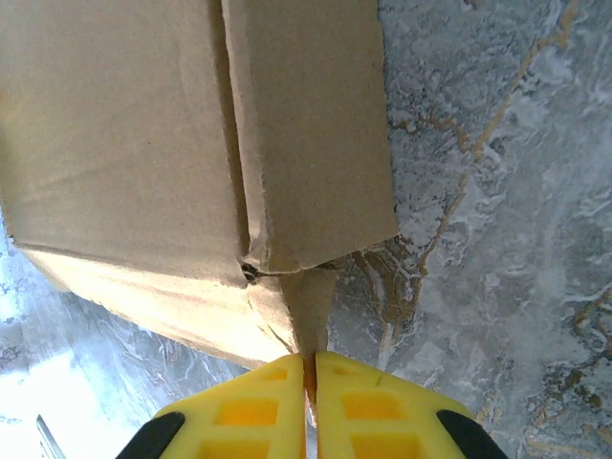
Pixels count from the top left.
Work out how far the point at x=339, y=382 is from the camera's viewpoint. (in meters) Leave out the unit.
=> 0.074
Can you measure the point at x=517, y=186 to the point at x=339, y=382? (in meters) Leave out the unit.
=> 0.058
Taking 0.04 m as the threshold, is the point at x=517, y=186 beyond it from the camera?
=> Yes
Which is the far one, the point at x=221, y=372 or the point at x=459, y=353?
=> point at x=221, y=372
